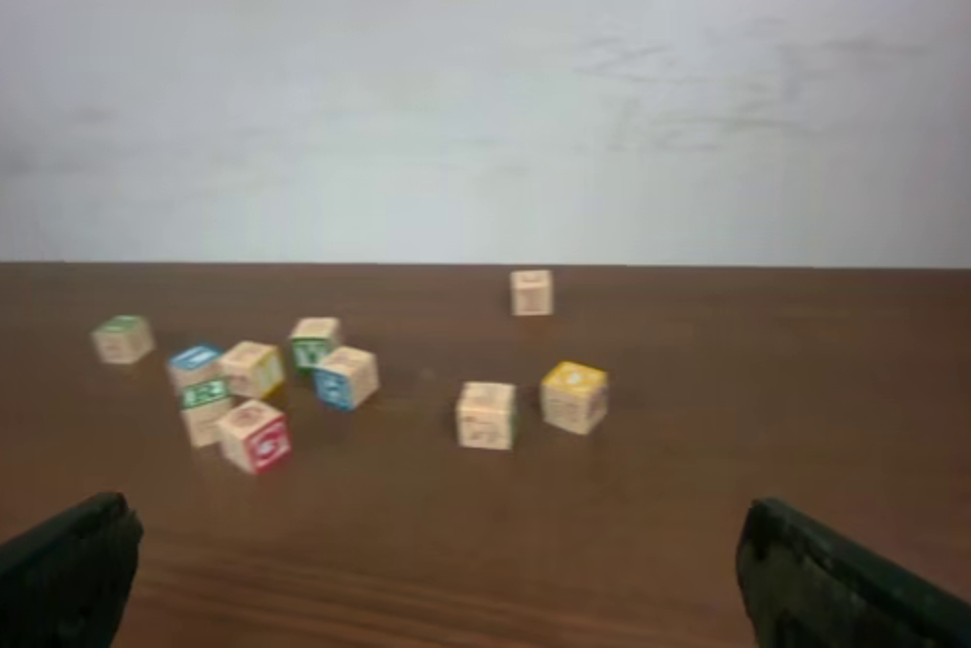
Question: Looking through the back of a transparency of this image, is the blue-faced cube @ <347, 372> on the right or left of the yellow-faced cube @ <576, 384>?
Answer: Right

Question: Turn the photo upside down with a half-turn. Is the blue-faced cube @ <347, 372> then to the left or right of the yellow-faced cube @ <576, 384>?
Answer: Right

